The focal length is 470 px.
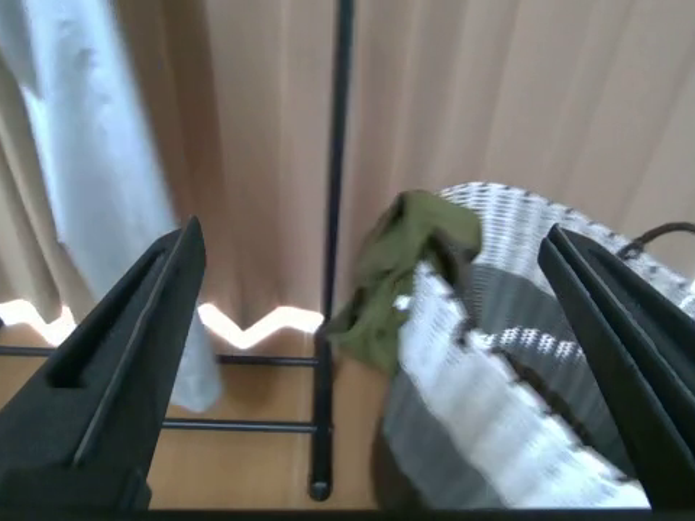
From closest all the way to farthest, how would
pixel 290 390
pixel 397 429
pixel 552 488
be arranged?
pixel 552 488, pixel 397 429, pixel 290 390

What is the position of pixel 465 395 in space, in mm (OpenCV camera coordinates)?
(120, 138, 478)

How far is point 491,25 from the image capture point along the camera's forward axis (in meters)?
0.76

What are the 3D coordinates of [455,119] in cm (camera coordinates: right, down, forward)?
(19.4, -25.4, 84.4)

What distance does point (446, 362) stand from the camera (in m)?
0.49

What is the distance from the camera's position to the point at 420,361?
0.53m

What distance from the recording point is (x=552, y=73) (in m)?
0.82

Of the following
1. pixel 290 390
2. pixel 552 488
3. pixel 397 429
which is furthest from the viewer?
pixel 290 390

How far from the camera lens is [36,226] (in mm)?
804

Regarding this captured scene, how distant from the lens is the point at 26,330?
957 millimetres

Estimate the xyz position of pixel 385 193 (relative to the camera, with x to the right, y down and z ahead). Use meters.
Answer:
(0.075, -0.132, 0.919)

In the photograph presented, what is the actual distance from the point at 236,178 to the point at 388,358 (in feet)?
1.59

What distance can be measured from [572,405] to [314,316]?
0.56 m

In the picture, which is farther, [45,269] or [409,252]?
[45,269]

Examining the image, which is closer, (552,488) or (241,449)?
(552,488)

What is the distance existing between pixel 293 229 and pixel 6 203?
1.667ft

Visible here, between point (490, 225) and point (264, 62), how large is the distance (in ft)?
1.51

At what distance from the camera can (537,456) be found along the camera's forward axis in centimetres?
40.3

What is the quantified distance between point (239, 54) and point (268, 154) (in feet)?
0.57

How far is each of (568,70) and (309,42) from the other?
0.45m

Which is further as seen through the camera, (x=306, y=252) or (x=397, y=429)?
(x=306, y=252)

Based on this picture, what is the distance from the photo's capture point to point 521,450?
419 millimetres

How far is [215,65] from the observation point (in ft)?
2.48
